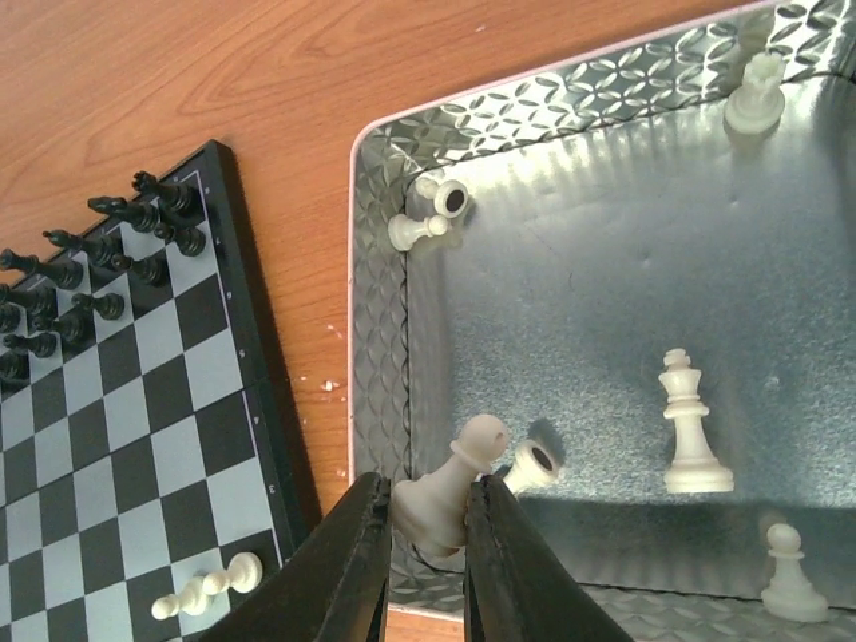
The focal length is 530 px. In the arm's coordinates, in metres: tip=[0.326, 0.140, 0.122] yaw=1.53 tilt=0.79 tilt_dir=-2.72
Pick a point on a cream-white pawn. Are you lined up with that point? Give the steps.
Cream-white pawn: at (430, 504)
Where the gripper would land, going straight down: (435, 496)
Gap right in the image ≈ 0.002 m
Gap up in the image ≈ -0.001 m
Image right, in the arm's axes = (cos(yaw), sin(yaw)) = (cos(1.53), sin(1.53)) = (0.041, 0.999)
Image up, in the arm's axes = (-sin(yaw), cos(yaw)) = (-0.999, 0.041)
Move = gap right × image right + gap up × image up = 0.002 × (0.041, 0.999) + (-0.001) × (-0.999, 0.041) = (0.001, 0.002) m
Target = tip + move = (0.326, 0.140) + (0.001, 0.002) = (0.327, 0.142) m
Distance to move = √(0.001² + 0.002²) = 0.002 m
Lined up (within 0.02 m)? 0.002 < 0.02, so yes
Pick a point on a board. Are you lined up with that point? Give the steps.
Board: at (153, 458)
Where the gripper would land, going straight down: (435, 496)
Gap right in the image ≈ -0.200 m
Gap up in the image ≈ -0.002 m
Image right, in the arm's axes = (cos(yaw), sin(yaw)) = (cos(1.53), sin(1.53)) = (0.041, 0.999)
Image up, in the arm's axes = (-sin(yaw), cos(yaw)) = (-0.999, 0.041)
Move = gap right × image right + gap up × image up = -0.200 × (0.041, 0.999) + (-0.002) × (-0.999, 0.041) = (-0.006, -0.200) m
Target = tip + move = (0.326, 0.140) + (-0.006, -0.200) = (0.320, -0.060) m
Distance to move = √((-0.006)² + (-0.200)²) = 0.200 m
Lined up (within 0.02 m)? 0.200 ≥ 0.02, so no
